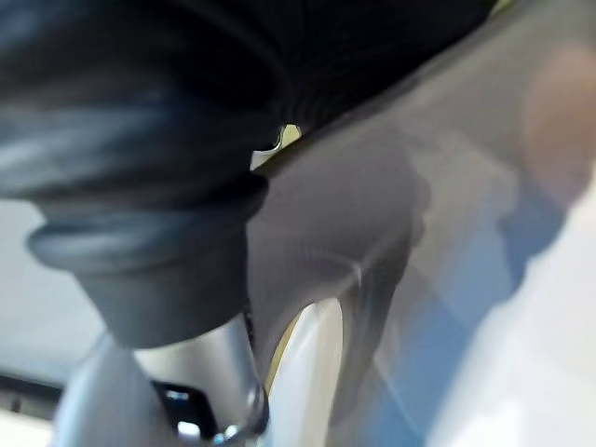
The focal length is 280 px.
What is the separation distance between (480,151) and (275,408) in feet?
0.376

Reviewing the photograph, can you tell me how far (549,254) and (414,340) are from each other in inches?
2.11

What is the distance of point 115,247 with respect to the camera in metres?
0.040

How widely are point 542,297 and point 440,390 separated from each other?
4.7 cm

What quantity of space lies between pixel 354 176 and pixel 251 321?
0.050m

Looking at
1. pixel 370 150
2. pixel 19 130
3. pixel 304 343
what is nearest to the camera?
pixel 19 130

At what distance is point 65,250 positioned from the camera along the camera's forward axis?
0.132 ft

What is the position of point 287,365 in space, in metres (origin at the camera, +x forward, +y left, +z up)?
(0.097, 0.000, -0.045)

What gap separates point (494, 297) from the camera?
9.7 centimetres

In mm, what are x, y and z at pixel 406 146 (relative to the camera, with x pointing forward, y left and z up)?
(81, -34, 26)

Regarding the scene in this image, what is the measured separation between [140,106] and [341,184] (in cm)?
5.2

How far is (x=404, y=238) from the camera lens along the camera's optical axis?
0.096 metres

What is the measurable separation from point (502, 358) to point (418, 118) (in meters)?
0.083

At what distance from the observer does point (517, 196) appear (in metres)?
0.096

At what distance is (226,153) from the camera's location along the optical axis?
4.4 cm

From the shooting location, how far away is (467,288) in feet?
0.326

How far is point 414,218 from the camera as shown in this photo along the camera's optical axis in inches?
3.70

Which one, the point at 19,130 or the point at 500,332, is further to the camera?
the point at 500,332

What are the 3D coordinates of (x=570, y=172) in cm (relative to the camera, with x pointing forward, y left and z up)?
(9.1, -9.4, 2.1)

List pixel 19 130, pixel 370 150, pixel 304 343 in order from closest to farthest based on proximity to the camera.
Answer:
pixel 19 130
pixel 370 150
pixel 304 343

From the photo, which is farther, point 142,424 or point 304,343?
point 304,343

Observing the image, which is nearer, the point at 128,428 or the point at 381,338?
the point at 128,428

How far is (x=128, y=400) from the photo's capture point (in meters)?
0.050
